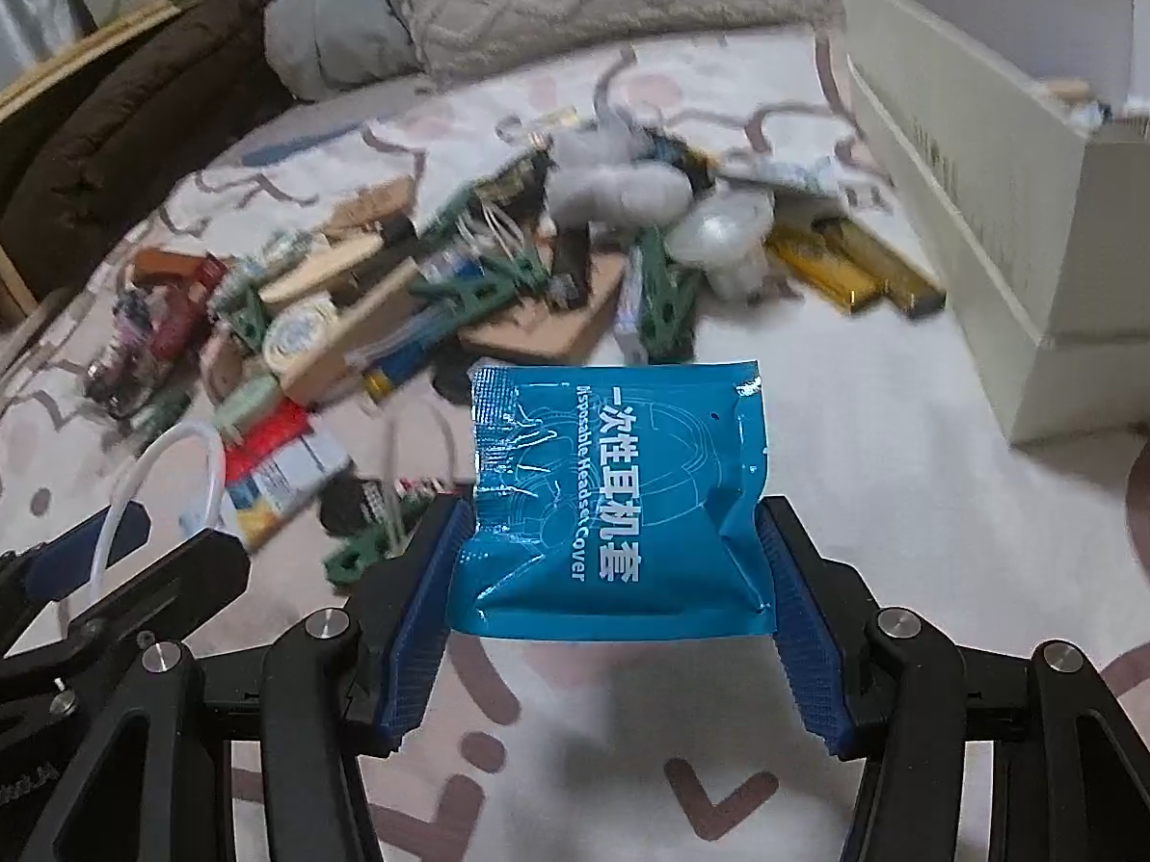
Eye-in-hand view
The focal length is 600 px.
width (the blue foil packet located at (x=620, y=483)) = 5.5 centimeters
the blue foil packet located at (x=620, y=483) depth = 11.0 centimeters
